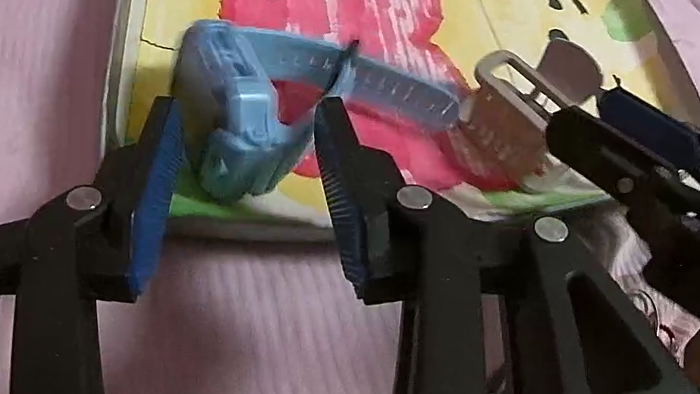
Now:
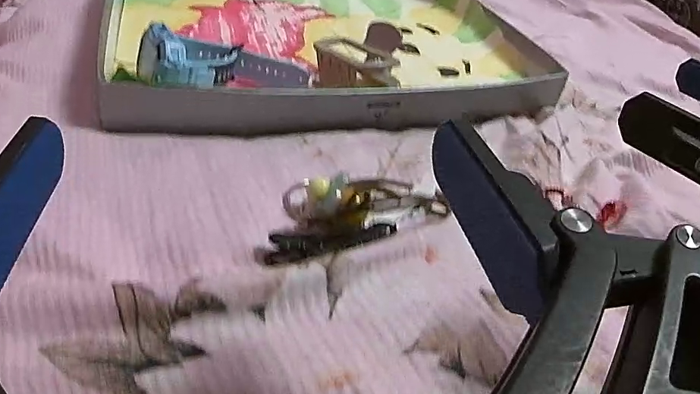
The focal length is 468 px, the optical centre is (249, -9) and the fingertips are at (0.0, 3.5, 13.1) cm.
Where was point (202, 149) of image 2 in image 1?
[290, 311]
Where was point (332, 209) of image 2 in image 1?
out of view
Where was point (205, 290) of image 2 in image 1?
out of view
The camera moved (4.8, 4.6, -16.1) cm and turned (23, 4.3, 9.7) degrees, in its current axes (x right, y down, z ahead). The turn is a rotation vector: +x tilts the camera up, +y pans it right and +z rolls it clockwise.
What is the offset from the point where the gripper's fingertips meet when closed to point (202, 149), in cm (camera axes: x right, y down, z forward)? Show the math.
Match in image 1: (290, 311)
Lens distortion: large, but it has little effect on this depth
With the camera's turn undone = (290, 311) rotated by (-23, -4.3, -9.7) degrees = (368, 695)
Disparity in y = 695 - 149 = 546 px
Pixels from centre = 695 - (-9) = 704 px
Depth = (focal length · move down - pixels from centre · move ahead) / disparity = (468 · 4.6 - 704 · (-16.1)) / 546 = (2152.8 - (-11334.4)) / 546 = 13487.2 / 546 = 24.7 cm
Right of the camera ≈ -2.5 cm
Down from the camera ≈ 8.7 cm
From the fingertips = (right, down, depth) - fingertips = (-2.5, 8.7, 24.7) - (0.0, 3.5, 13.1) = (-2.5, 5.2, 11.6) cm
Would the fingertips close on that exact spot? no
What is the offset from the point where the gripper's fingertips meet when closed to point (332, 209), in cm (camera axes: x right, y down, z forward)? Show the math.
Match in image 1: out of view, so can't triangulate
Estimated depth ≈ 17.9 cm
Right of the camera ≈ 3.5 cm
Down from the camera ≈ 9.1 cm
From the fingertips = (right, down, depth) - fingertips = (3.5, 9.1, 17.9) - (0.0, 3.5, 13.1) = (3.5, 5.6, 4.8) cm
Would the fingertips close on that exact spot? no
